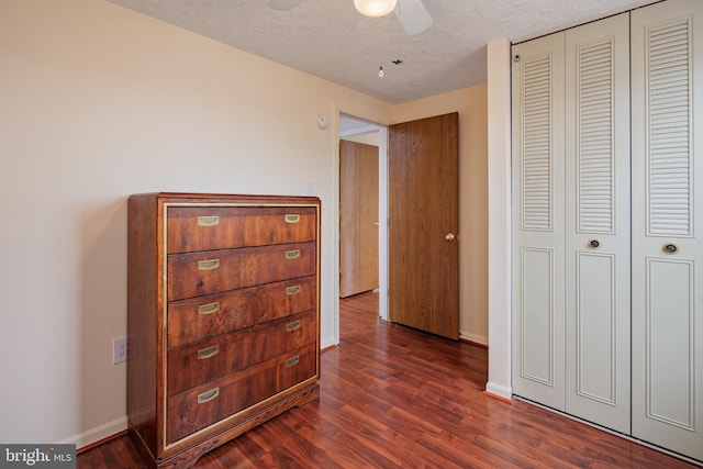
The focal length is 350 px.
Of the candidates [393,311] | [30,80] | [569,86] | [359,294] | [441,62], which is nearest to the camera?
[30,80]

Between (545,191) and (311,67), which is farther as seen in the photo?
(311,67)

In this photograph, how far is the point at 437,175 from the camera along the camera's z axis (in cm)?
328

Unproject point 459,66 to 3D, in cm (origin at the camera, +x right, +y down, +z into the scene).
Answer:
(81, -125, 261)

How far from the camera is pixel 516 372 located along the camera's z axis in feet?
7.39

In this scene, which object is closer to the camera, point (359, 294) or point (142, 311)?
point (142, 311)

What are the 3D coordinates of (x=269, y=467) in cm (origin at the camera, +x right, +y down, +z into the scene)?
(-38, 109, 165)

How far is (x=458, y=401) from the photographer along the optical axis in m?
2.20

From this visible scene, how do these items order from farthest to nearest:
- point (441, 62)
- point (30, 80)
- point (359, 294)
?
point (359, 294) → point (441, 62) → point (30, 80)

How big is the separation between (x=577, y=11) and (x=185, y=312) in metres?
2.52

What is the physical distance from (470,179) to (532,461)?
218 cm

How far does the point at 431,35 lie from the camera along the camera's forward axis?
6.97 ft

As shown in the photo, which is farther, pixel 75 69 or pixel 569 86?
pixel 569 86

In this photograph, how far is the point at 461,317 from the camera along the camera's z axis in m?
3.28

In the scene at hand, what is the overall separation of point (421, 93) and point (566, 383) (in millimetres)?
2580

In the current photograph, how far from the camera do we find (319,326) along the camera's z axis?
2258 mm

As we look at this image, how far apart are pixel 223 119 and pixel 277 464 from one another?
2.01 meters

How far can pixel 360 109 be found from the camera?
326 centimetres

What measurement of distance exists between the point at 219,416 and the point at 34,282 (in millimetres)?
1071

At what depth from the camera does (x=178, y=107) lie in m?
2.08

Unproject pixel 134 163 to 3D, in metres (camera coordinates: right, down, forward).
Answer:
(-1.19, -0.39, 1.92)

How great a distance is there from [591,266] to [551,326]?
1.40 feet

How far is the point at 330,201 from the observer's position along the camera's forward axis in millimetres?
3012
